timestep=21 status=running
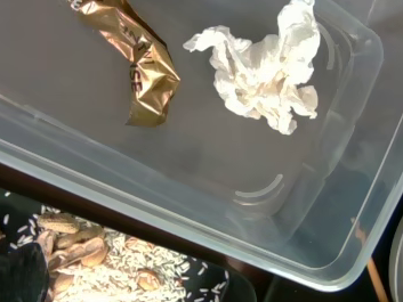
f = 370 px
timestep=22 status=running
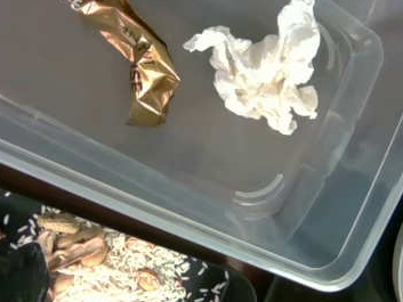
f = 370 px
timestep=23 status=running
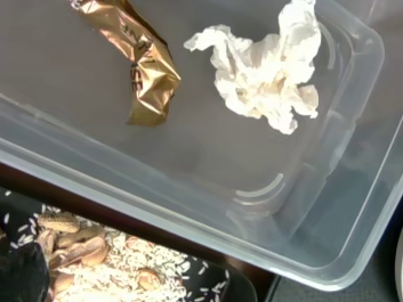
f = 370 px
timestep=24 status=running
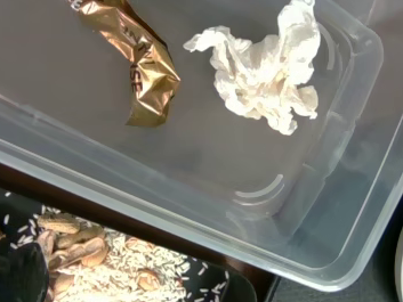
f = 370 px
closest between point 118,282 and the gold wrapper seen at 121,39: the gold wrapper seen at 121,39
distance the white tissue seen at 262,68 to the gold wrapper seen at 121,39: 9.3 centimeters
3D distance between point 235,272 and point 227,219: 4.5 centimeters
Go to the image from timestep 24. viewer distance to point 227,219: 27.7 centimeters
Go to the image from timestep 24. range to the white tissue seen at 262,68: 23.5 centimeters
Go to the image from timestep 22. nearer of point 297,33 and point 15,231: point 297,33
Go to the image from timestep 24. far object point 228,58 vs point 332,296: point 332,296
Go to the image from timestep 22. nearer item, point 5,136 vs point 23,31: point 5,136
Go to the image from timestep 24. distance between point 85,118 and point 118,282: 11.9 centimeters
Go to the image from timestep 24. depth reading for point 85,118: 26.3 centimeters
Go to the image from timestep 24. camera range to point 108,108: 26.5 centimeters
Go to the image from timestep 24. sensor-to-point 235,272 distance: 28.8 centimeters
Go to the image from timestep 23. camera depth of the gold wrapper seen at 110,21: 23.3 centimeters
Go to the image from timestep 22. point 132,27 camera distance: 23.3 centimeters
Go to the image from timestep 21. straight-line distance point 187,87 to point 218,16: 5.8 centimeters
